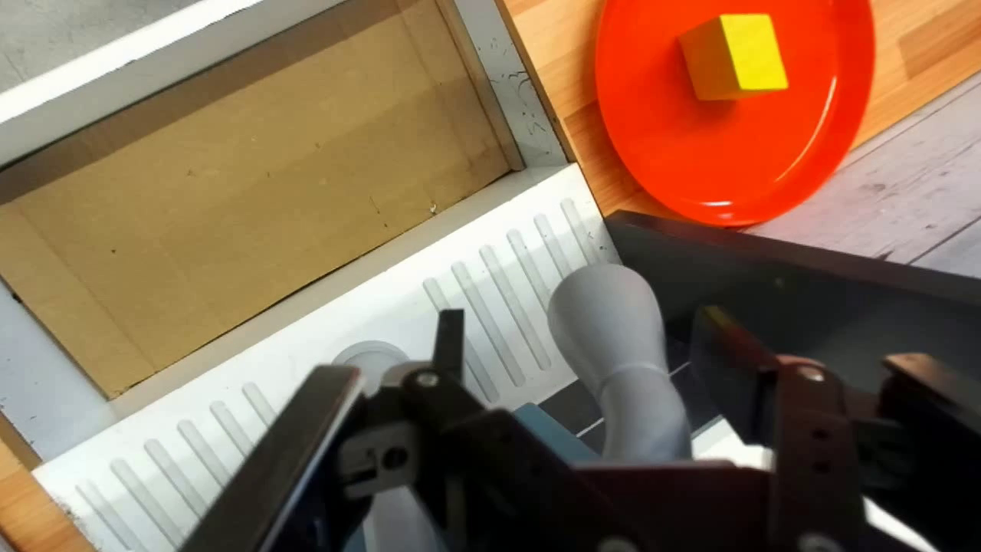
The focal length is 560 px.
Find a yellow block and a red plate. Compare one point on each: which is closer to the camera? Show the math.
Yellow block: at (736, 57), depth ≈ 27.4 cm
Red plate: at (736, 169), depth ≈ 33.1 cm
Comparison: 27.4 < 33.1
Closer to the camera: yellow block
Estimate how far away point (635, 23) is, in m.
0.302
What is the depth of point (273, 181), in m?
0.376
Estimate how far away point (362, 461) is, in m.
0.112
